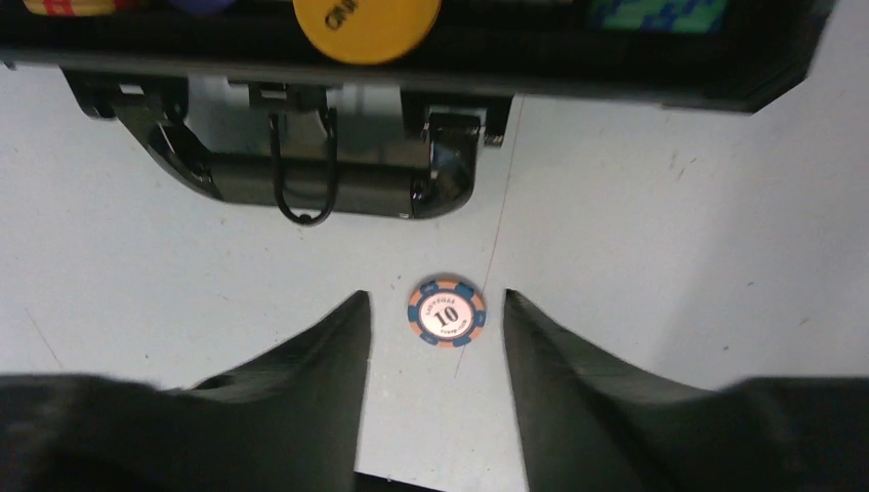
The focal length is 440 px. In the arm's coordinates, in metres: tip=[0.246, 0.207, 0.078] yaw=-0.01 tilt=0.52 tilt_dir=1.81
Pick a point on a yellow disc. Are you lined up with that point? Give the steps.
Yellow disc: at (363, 31)
Spot straight below the gripper: (457, 232)
Gap right in the picture ≈ -0.025 m
Gap up in the picture ≈ 0.084 m
Picture right, in the arm's axes = (cos(yaw), sin(yaw)) = (cos(-0.01), sin(-0.01)) = (1.000, -0.010)
Picture up, in the arm's axes = (-sin(yaw), cos(yaw)) = (0.010, 1.000)
Move = gap right × picture right + gap up × picture up = -0.025 × (1.000, -0.010) + 0.084 × (0.010, 1.000) = (-0.024, 0.084) m
Goal = tip + move = (0.246, 0.207) + (-0.024, 0.084) = (0.222, 0.291) m
Length of the move = √((-0.024)² + 0.084²) = 0.087 m
Lined up (within 0.02 m)? 0.087 ≥ 0.02, so no
